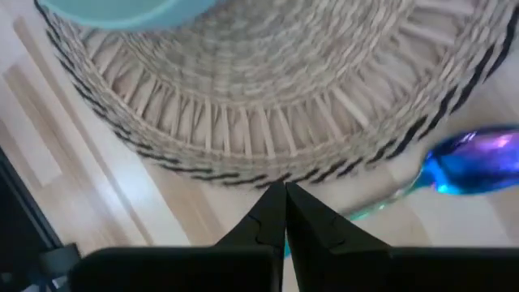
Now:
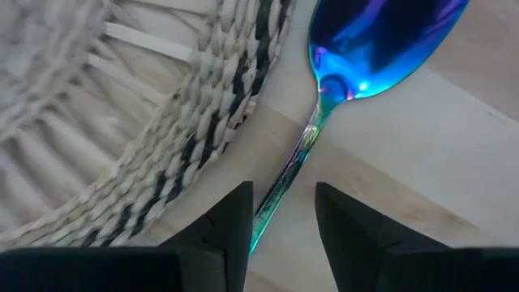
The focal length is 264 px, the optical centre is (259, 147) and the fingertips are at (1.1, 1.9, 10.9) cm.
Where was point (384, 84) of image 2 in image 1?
[454, 191]
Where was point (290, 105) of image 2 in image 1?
[400, 172]
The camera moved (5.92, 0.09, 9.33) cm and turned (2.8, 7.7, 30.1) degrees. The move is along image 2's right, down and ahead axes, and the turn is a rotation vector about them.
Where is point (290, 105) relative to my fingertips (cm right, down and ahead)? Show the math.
Match in image 1: (400, 172)
Lens distortion: small
Corrected for the turn = (400, 172) rotated by (-2.8, -7.7, -30.1) degrees = (356, 122)
Parallax in x = 356 − 290 = 66 px
Pixels from centre = 356 − 259 = 97 px
Depth = (focal length × move right − pixels from centre × move ahead) ÷ parallax = (264 × 5.92 − 97 × 9.33) ÷ 66 = (1562.88 − 905.01) ÷ 66 = 657.87 ÷ 66 = 10.0 cm
Right of the camera = (x − centre x) × depth ÷ focal length = (290 − 259) × 10.0 ÷ 264 = 1.2 cm
Down from the camera = (y − centre y) × depth ÷ focal length = (105 − 147) × 10.0 ÷ 264 = -1.6 cm
From the fingertips = (right, down, depth) − fingertips = (1.2, -1.6, 10.0) − (1.1, 1.9, 10.9) = (0.1, -3.5, -0.9) cm
Is that point where the fingertips would close? no
